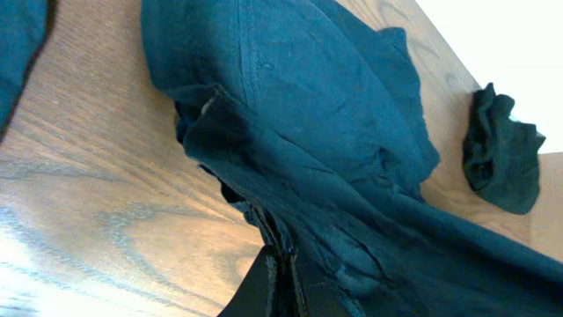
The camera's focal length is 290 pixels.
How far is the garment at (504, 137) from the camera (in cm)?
66.5
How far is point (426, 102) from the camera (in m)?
0.54
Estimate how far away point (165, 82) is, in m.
0.27
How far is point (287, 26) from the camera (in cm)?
33.5
